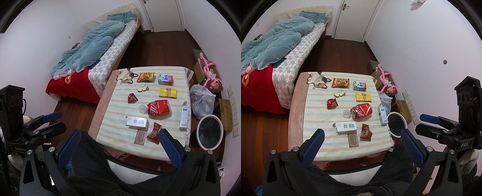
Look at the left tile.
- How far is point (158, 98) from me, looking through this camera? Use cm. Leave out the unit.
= 47
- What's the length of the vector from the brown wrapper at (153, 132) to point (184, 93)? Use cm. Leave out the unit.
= 27
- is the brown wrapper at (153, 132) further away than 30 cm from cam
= yes
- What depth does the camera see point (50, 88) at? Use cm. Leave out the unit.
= 137
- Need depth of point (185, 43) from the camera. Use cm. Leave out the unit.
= 116
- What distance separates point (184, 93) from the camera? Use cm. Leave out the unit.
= 41
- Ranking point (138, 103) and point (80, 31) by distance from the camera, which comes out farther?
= point (80, 31)
